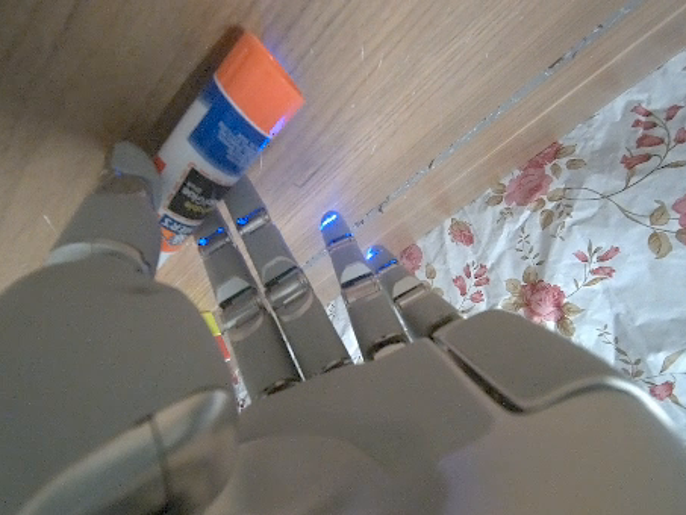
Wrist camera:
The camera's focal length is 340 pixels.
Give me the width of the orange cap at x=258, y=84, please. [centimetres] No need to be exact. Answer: 2 cm
